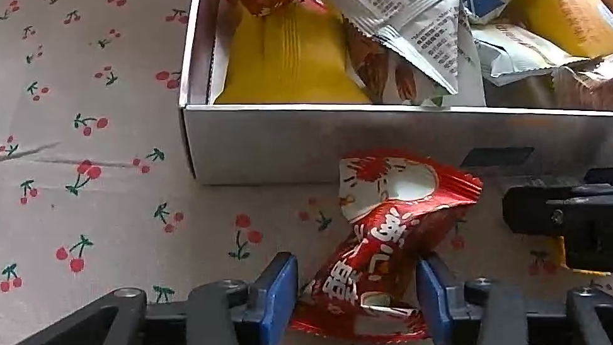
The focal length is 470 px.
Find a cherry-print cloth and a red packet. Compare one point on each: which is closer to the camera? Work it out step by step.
Cherry-print cloth: pixel (15, 77), depth: about 19.8 cm
Red packet: pixel (387, 248), depth: about 14.2 cm
Compare the depths: 14.2 < 19.8
Closer: red packet
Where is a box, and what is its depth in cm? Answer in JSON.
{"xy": [424, 147], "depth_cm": 18.0}
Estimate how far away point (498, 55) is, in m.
0.203
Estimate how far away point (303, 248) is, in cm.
17.7
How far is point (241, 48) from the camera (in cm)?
18.5
